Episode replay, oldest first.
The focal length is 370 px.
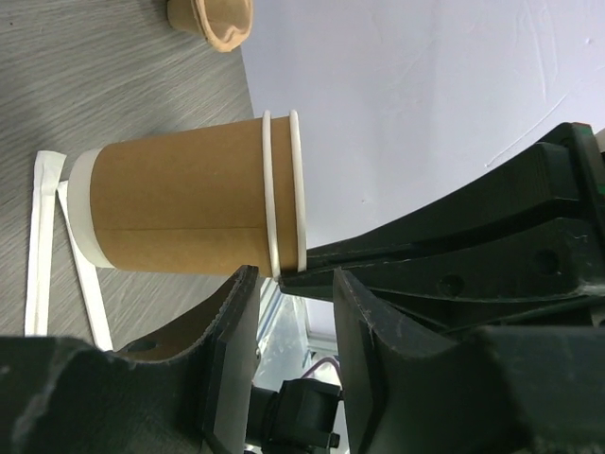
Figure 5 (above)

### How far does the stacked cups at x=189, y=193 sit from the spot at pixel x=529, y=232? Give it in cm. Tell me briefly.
About 12.9 cm, straight-line.

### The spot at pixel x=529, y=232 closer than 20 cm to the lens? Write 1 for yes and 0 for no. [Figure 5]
1

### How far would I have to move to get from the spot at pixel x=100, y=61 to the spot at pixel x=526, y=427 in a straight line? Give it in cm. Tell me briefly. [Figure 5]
Close to 30.7 cm.

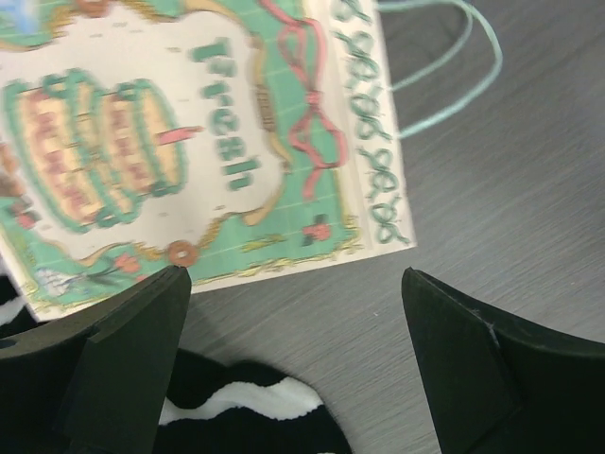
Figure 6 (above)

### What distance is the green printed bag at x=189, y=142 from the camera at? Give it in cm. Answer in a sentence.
The green printed bag at x=189, y=142 sits about 22.1 cm away.

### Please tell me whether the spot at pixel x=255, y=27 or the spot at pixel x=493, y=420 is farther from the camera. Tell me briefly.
Looks like the spot at pixel x=255, y=27.

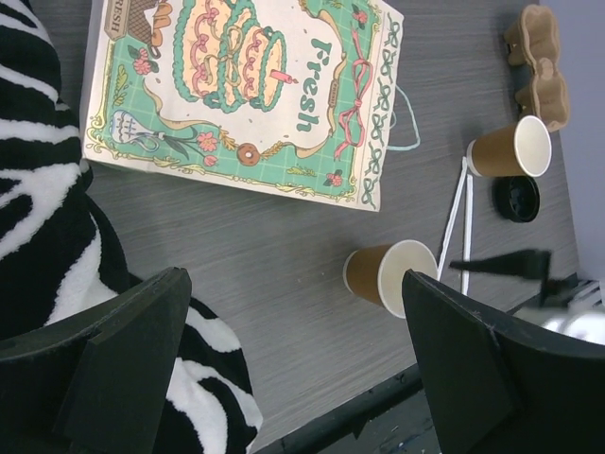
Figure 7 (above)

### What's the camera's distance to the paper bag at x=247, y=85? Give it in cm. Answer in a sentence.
That's 30.2 cm.

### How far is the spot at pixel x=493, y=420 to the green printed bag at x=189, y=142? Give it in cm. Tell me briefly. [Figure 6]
Looks like 20.2 cm.

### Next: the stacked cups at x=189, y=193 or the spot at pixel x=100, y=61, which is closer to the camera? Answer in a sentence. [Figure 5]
Pretty sure it's the stacked cups at x=189, y=193.

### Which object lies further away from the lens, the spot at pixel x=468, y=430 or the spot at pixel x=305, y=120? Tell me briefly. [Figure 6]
The spot at pixel x=305, y=120, I'd say.

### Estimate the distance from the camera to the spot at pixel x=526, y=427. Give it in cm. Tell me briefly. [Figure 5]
Estimated at 3.0 cm.

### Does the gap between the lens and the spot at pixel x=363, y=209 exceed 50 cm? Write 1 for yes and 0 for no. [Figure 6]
0

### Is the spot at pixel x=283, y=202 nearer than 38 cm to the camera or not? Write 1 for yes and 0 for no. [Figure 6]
1

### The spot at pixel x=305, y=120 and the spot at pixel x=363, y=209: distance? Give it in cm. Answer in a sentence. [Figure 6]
My estimate is 6.4 cm.

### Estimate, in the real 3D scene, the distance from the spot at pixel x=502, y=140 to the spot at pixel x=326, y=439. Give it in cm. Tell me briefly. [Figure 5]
Roughly 41.8 cm.

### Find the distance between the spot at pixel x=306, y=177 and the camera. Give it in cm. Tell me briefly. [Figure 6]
Looks like 22.7 cm.

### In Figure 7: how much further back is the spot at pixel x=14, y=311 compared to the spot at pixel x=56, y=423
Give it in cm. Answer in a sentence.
My estimate is 13.1 cm.

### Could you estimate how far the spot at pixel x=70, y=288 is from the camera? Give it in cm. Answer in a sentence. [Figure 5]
It's 24.6 cm away.

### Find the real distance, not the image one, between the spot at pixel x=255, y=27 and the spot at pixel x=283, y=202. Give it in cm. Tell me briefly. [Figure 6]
Around 10.0 cm.

